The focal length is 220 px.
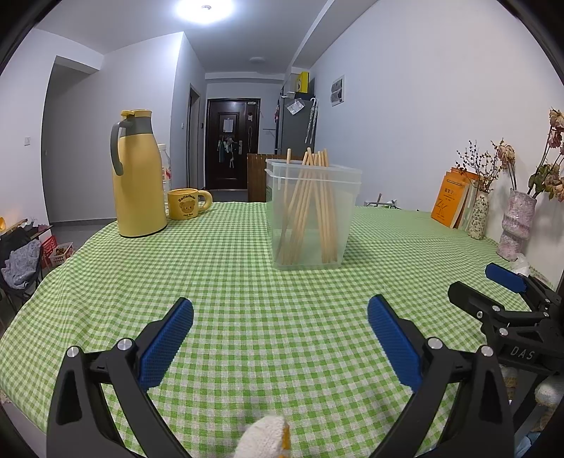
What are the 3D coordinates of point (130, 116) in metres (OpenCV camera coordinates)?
(-0.352, -0.287, 0.361)

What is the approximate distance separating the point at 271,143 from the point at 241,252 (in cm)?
466.4

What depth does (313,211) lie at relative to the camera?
0.331m

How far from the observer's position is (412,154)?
3.623ft

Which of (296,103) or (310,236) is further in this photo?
(296,103)

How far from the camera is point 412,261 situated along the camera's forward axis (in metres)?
0.420

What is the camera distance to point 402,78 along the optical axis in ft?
3.303

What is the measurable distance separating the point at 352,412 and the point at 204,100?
5.084 m

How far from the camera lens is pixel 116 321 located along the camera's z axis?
8.19 inches

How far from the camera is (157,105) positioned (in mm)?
2041

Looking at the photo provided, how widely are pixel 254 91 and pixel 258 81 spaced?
0.833 ft

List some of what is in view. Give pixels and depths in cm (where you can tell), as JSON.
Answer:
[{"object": "clear plastic container", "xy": [312, 218]}, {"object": "green checked tablecloth", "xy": [247, 282], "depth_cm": 33.1}, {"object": "yellow thermos jug", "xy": [139, 176], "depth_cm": 41.2}, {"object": "red basket", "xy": [47, 249]}, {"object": "yellow bear mug", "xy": [187, 203], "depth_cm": 57.8}]

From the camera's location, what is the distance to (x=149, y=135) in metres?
0.415

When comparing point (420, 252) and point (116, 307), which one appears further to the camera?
point (420, 252)

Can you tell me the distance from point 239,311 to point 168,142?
107.89 inches

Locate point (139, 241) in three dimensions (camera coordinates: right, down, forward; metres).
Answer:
(-0.332, 0.007, 0.434)

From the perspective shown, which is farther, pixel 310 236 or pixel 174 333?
pixel 310 236

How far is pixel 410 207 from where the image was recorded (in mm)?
1185
